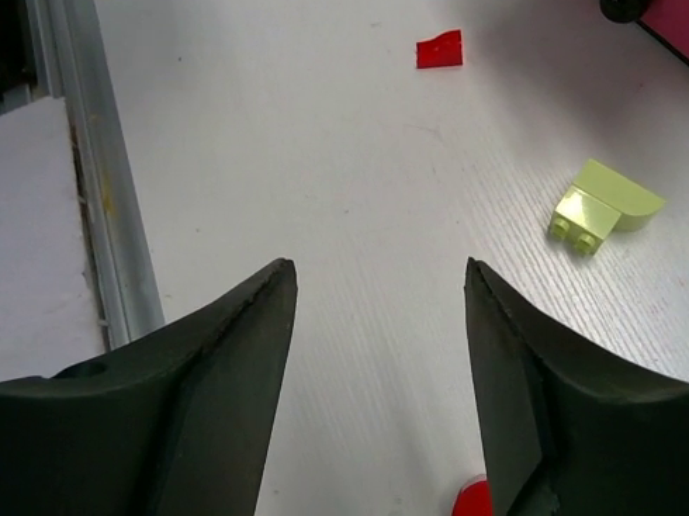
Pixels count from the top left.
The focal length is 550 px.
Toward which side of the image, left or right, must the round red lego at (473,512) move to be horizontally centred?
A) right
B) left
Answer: B
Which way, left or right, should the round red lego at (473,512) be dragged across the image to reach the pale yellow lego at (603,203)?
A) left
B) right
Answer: B
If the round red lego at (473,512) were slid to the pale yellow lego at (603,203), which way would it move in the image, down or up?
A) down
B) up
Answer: B
